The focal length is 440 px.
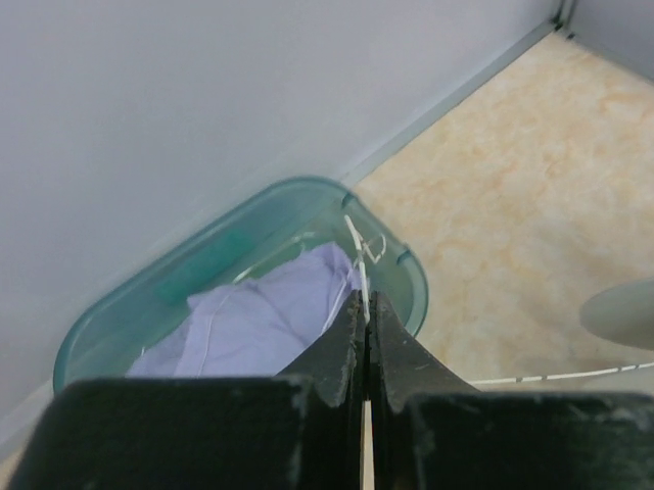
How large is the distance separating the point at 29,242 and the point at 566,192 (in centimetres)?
60.3

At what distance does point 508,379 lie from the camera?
0.463 m

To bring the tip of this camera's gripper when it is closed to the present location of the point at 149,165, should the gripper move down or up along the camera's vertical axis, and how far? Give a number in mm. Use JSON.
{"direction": "up", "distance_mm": 96}

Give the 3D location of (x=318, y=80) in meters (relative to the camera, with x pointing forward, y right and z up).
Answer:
(0.508, -0.009, 0.189)

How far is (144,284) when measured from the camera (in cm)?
51.5

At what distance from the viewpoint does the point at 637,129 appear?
58.5 centimetres

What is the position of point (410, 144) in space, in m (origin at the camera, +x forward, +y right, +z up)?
(0.641, 0.123, 0.148)

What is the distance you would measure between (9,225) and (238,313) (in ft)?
0.673

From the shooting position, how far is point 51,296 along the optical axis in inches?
18.39

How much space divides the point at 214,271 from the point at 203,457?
21.18 inches

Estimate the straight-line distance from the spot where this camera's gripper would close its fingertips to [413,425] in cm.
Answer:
11.4

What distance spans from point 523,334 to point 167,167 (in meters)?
0.423

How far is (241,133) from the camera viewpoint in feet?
1.600

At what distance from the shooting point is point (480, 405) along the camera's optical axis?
1.29 inches

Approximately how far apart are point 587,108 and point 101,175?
0.636 m

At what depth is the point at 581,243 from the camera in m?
0.521

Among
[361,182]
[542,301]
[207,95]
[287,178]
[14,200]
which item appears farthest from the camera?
[361,182]

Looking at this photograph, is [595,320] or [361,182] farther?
[361,182]

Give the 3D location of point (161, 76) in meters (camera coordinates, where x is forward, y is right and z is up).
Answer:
(0.391, -0.141, 0.145)

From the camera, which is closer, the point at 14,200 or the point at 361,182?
the point at 14,200

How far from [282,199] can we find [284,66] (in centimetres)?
15.1

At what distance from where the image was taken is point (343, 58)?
512 mm

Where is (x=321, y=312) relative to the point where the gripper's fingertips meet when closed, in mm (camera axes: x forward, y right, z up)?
(321, -19, -52)

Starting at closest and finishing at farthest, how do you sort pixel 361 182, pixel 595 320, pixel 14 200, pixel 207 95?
pixel 595 320, pixel 14 200, pixel 207 95, pixel 361 182

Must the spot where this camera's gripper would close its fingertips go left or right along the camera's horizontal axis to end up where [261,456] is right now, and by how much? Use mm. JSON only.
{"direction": "left", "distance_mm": 19}

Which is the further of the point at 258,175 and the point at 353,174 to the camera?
the point at 353,174

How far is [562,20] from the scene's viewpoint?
0.735 m
